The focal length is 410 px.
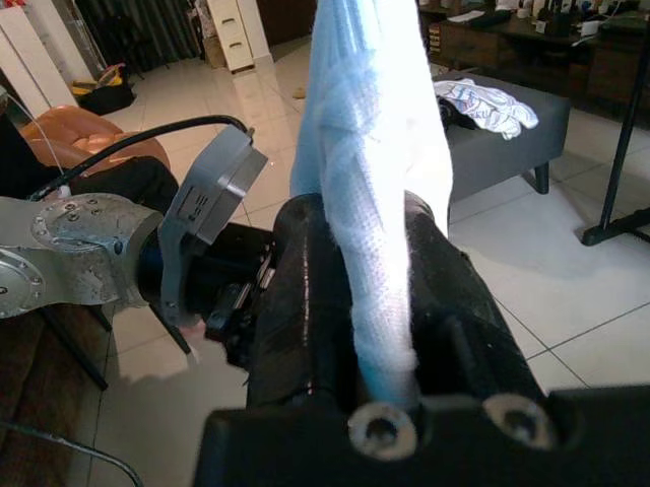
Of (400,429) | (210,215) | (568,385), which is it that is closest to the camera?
(400,429)

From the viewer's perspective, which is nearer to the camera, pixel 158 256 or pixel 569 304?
pixel 158 256

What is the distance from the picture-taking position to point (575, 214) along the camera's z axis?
1148 mm

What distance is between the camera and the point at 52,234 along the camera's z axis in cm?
24.1

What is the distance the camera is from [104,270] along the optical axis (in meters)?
0.243

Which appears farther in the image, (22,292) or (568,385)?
(568,385)

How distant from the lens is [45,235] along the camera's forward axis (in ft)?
0.788

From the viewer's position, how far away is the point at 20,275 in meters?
0.232

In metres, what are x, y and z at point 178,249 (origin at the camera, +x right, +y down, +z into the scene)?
(-0.077, 0.006, 0.212)

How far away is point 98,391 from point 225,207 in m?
1.027

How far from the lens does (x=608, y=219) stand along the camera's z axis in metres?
1.016

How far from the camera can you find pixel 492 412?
0.209 ft

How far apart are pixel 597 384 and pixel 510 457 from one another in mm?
965

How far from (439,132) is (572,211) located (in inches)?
49.67

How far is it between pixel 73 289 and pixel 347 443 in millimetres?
243

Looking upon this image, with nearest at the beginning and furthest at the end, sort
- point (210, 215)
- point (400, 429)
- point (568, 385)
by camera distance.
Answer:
point (400, 429), point (210, 215), point (568, 385)

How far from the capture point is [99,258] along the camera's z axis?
0.785 ft

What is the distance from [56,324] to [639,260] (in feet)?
4.507

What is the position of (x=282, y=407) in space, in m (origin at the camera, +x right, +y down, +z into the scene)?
(-0.007, 0.029, 0.068)

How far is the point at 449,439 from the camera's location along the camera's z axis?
61 millimetres

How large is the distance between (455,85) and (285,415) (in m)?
1.066

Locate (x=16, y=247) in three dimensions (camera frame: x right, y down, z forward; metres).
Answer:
(-0.176, 0.006, 0.231)

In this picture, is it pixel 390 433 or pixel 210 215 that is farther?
pixel 210 215
